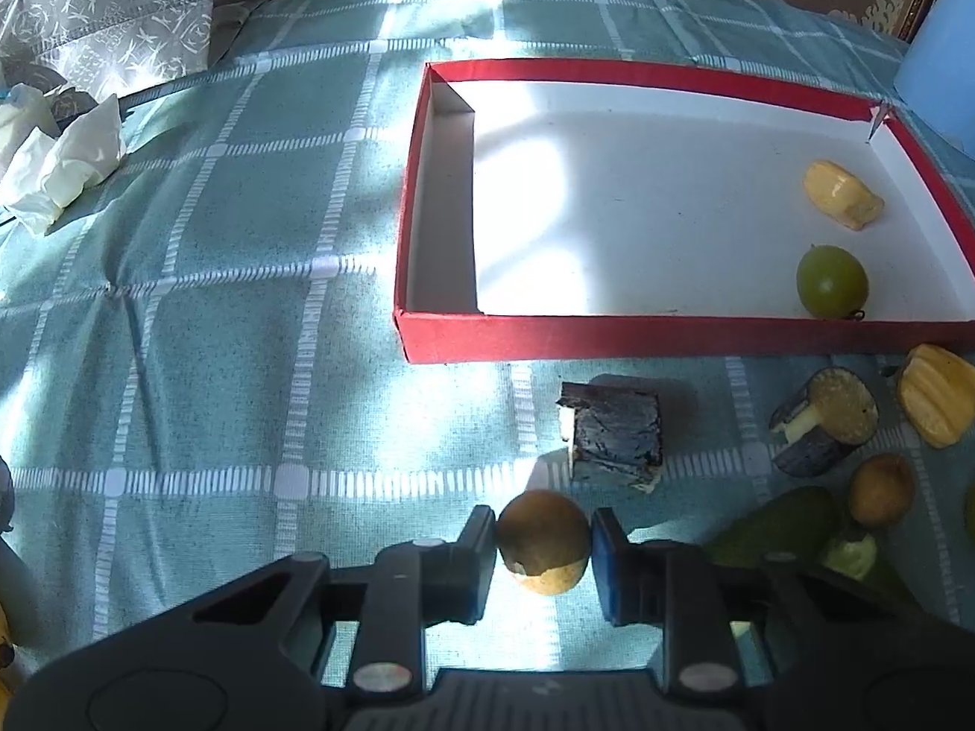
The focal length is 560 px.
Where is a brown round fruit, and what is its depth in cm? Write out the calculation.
Pixel: (540, 527)
Edges: (543, 489), (543, 593)
Size in the image = 593 - 489 = 104 px
Physical size: about 2.7 cm
Distance = focal length * physical size / size in the image = 560 * 2.7 / 104 = 14.5 cm
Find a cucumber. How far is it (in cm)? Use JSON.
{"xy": [797, 524], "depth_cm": 17.3}
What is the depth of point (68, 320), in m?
0.212
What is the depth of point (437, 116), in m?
0.294
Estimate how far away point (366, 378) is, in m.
0.213
